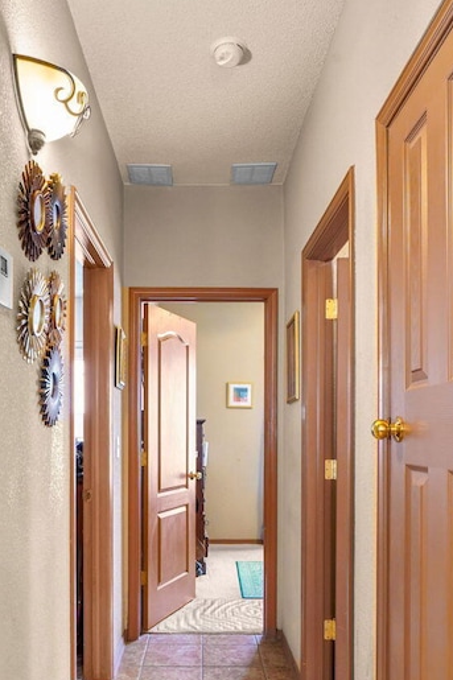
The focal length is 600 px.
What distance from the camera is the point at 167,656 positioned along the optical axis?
119 inches

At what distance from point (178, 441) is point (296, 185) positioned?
176 centimetres

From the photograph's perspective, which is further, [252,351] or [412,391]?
[252,351]

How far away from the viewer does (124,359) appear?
3382 millimetres

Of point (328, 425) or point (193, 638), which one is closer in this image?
point (328, 425)

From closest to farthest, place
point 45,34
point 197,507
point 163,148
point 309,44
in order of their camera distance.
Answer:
point 45,34, point 309,44, point 163,148, point 197,507

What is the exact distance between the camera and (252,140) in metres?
3.19

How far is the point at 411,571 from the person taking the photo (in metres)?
1.34

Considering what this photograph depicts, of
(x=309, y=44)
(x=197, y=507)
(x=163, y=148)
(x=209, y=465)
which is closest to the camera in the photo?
(x=309, y=44)

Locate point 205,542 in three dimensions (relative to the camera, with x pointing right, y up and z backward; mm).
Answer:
(-192, -1868, -5297)

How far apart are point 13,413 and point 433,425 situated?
955 millimetres

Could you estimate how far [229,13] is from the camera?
7.57 feet

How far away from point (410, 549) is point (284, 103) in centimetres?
213

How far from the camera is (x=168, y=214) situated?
3671mm

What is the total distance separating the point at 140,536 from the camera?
339cm

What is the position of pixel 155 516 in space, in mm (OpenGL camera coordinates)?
(-438, -1094, -3551)

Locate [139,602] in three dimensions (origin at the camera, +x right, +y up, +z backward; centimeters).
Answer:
(-52, -156, -333)

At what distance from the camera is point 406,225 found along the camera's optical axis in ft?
5.01

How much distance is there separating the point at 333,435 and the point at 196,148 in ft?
5.26

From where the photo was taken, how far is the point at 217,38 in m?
2.44

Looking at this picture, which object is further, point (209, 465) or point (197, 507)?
point (209, 465)

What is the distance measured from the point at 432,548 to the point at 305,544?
5.03 feet

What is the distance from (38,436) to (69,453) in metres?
0.37
